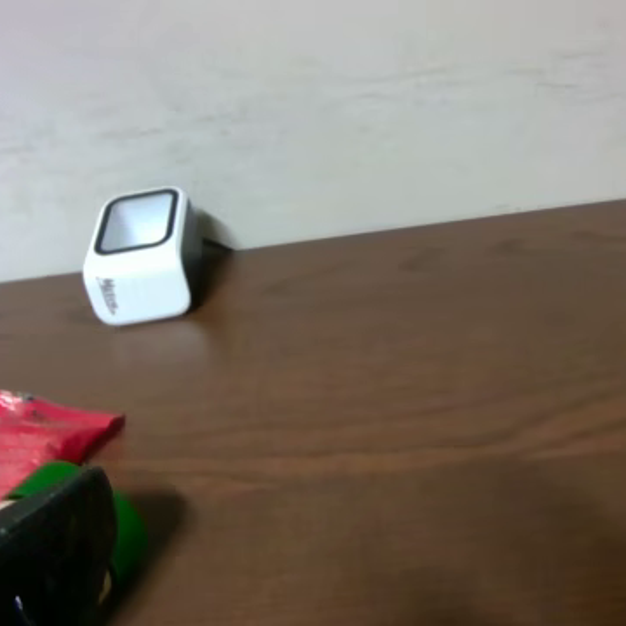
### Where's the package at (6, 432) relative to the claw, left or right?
left

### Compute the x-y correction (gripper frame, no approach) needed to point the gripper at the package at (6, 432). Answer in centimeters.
23.7 centimeters to the left and 13.7 centimeters down

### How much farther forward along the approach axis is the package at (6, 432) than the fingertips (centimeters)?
20.5 centimeters

